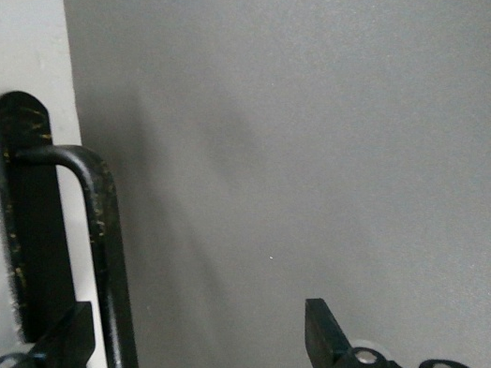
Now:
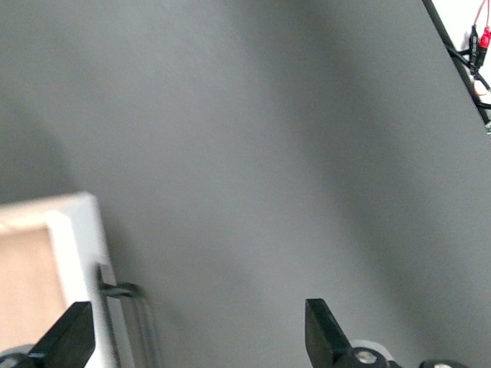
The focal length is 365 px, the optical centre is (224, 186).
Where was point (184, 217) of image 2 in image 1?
[332, 118]
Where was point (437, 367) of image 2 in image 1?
on the gripper
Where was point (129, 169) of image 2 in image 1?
[255, 25]
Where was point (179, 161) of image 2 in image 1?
[341, 16]
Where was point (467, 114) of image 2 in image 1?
out of view
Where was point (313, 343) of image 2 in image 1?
on the gripper
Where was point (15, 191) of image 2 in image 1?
[87, 51]
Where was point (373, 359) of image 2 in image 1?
on the gripper
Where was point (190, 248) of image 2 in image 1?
[334, 175]
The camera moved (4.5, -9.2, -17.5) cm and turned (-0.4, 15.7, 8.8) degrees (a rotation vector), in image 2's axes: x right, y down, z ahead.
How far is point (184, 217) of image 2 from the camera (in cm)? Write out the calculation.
In image 1: (332, 118)
Lens distortion: small
With the camera's turn undone = (332, 118) rotated by (0.4, -15.7, -8.8) degrees = (218, 110)
Parallax in y = 110 - 217 = -107 px
Pixels from centre = 110 - 186 = -76 px
Depth = (focal length * move down - pixels from centre * move ahead) / parallax = (365 * (-9.2) - (-76) * (-17.5)) / (-107) = (-3358 - 1330) / (-107) = -4688 / (-107) = 43.8 cm
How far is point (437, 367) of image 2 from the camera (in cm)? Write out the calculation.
In image 1: it moves with the camera, so can't triangulate
Estimated depth ~ 9.9 cm
